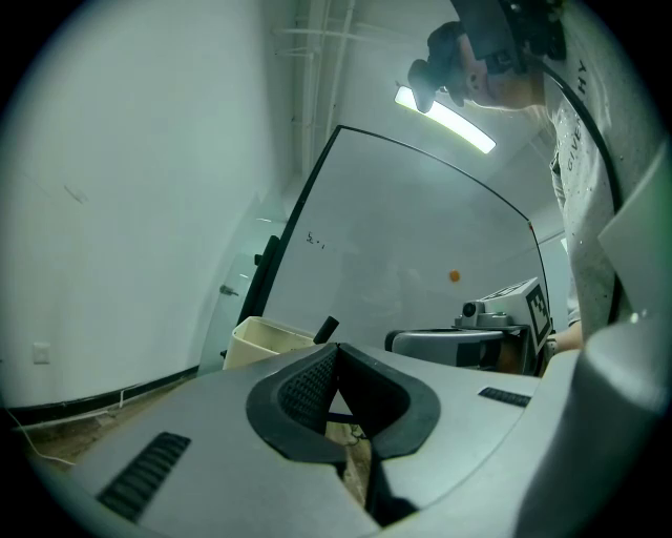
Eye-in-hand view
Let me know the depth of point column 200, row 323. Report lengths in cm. 125.4 cm
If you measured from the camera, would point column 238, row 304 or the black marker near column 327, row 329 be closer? the black marker near column 327, row 329
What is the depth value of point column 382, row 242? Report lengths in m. 0.384 m
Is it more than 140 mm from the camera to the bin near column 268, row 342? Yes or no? yes
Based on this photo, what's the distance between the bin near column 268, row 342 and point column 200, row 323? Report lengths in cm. 167.8 cm
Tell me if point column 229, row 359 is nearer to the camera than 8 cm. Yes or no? no
